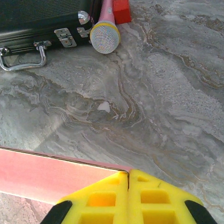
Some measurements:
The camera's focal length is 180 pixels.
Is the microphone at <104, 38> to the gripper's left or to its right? The answer is left.
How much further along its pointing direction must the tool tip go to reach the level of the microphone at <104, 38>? 25.3 centimeters more.
